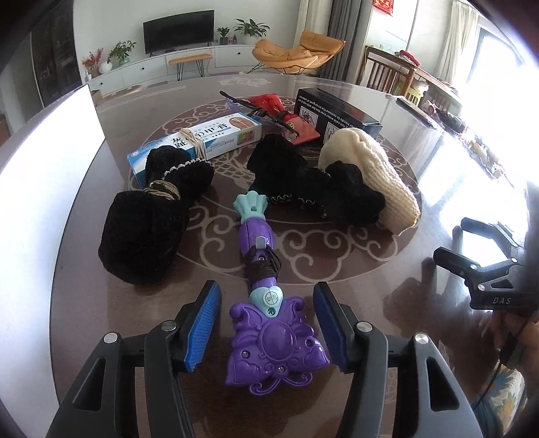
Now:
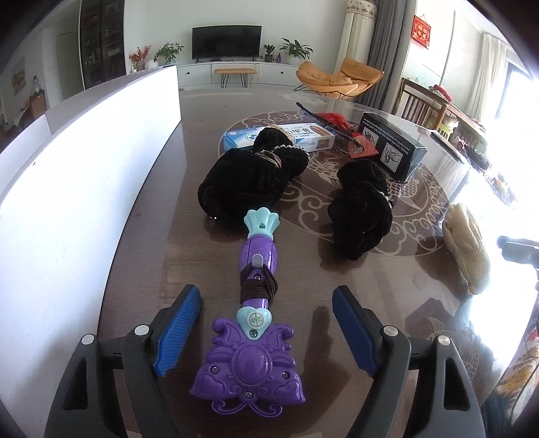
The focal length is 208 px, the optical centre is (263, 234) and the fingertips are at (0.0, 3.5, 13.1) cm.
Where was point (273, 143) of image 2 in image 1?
[163, 167]
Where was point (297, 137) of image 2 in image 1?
[207, 140]
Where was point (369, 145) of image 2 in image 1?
[306, 128]
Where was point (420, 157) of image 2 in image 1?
[375, 133]
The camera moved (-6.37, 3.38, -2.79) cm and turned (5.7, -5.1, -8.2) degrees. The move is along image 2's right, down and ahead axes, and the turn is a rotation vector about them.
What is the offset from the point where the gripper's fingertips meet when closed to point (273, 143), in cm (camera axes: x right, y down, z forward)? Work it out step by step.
In image 1: (163, 167)
Lens distortion: too large to triangulate
Depth ≈ 16.7 cm
Right of the camera ≈ 0.8 cm
Down from the camera ≈ -7.9 cm
Offset = (right, down, depth) - fingertips = (0.8, -7.9, 16.7) - (0.0, 3.5, 13.1) = (0.8, -11.4, 3.6) cm
If I closed now, would that point be between the fingertips? no
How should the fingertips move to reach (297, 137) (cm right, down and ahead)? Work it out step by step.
In image 1: (207, 140)
Lens distortion: too large to triangulate
Depth ≈ 21.8 cm
Right of the camera ≈ 3.8 cm
Down from the camera ≈ -11.0 cm
Offset = (right, down, depth) - fingertips = (3.8, -11.0, 21.8) - (0.0, 3.5, 13.1) = (3.8, -14.5, 8.7) cm
If I closed now, would that point be between the fingertips? no
